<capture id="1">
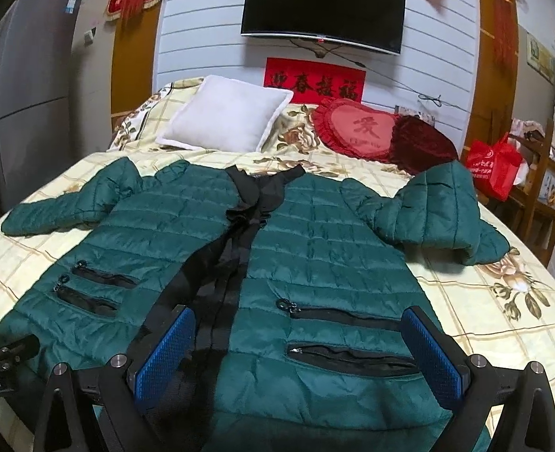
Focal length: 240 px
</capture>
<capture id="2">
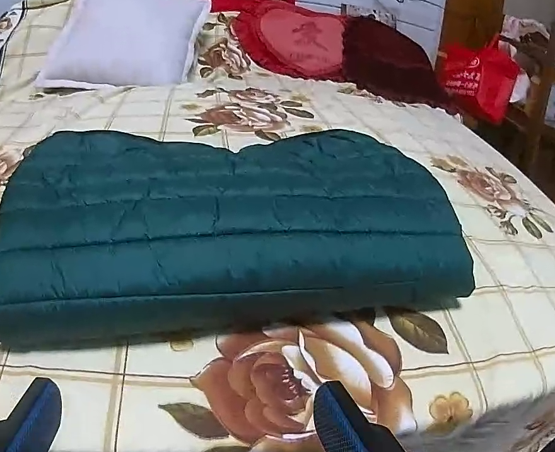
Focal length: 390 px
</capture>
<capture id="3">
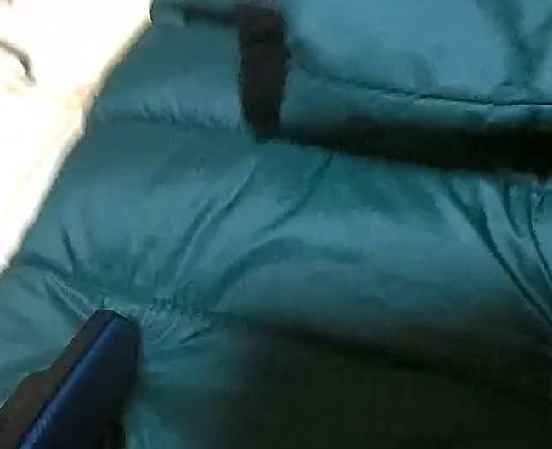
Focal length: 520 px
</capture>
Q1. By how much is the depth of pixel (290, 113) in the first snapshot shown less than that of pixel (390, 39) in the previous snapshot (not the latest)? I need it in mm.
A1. 328

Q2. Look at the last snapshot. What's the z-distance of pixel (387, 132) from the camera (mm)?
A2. 114

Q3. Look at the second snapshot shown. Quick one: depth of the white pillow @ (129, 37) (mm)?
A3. 890

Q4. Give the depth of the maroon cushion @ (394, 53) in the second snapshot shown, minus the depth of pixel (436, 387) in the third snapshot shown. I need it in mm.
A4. 1265

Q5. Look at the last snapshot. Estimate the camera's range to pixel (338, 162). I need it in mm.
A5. 120

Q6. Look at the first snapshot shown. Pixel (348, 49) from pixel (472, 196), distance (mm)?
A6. 1030

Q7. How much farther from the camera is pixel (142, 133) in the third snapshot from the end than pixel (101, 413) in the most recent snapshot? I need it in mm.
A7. 782

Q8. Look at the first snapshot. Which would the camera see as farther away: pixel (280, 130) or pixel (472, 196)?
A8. pixel (280, 130)

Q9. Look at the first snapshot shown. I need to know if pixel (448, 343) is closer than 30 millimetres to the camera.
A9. nope

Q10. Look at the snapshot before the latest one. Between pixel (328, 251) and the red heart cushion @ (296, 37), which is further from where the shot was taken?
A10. red heart cushion @ (296, 37)

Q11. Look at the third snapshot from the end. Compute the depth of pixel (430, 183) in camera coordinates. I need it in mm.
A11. 325

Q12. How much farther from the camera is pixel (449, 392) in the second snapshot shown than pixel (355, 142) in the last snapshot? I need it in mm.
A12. 187

